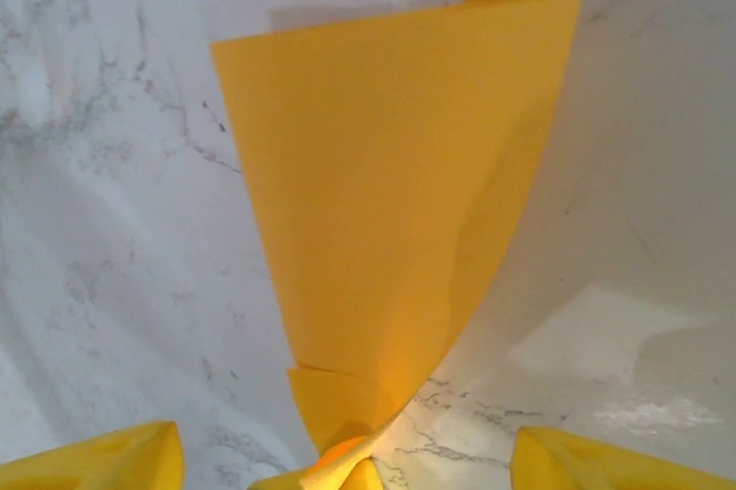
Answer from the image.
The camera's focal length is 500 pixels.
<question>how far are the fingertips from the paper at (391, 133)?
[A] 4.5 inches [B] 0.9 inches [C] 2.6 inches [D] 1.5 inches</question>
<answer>[C] 2.6 inches</answer>
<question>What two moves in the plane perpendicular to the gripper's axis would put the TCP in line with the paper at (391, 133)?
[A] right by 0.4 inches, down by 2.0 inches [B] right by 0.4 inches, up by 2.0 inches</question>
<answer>[B] right by 0.4 inches, up by 2.0 inches</answer>
